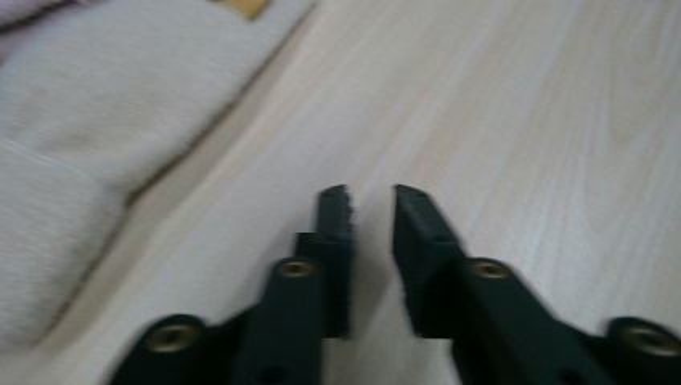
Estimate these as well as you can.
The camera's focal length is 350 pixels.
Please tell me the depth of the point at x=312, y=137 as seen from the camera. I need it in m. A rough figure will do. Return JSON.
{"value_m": 0.14}

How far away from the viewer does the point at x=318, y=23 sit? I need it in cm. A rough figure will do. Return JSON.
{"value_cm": 17}

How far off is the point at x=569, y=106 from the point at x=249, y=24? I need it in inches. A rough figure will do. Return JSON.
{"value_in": 6}

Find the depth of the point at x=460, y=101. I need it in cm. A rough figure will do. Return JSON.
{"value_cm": 15}

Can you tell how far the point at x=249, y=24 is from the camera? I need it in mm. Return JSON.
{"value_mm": 154}

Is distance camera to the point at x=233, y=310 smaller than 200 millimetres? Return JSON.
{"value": true}

